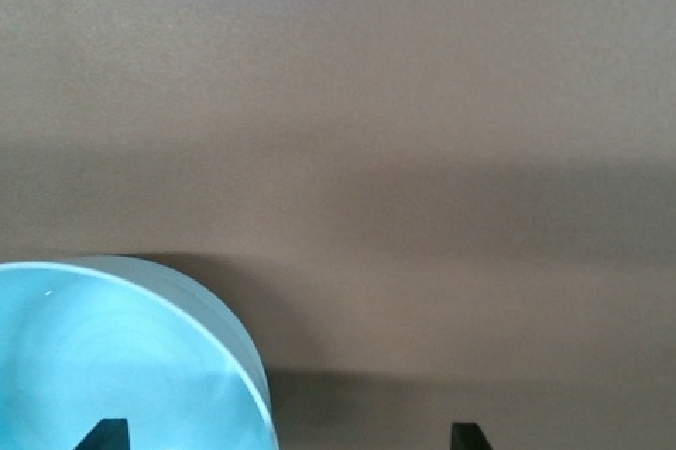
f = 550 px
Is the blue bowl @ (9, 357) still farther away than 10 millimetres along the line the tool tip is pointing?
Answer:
yes
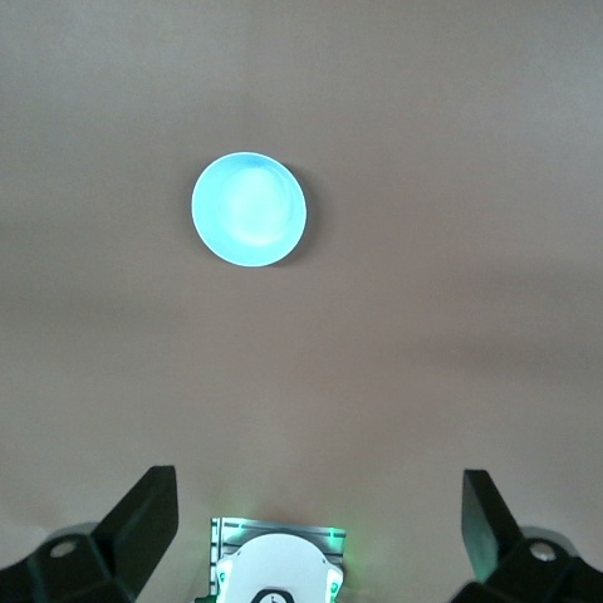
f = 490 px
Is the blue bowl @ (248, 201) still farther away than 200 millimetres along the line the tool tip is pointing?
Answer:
yes
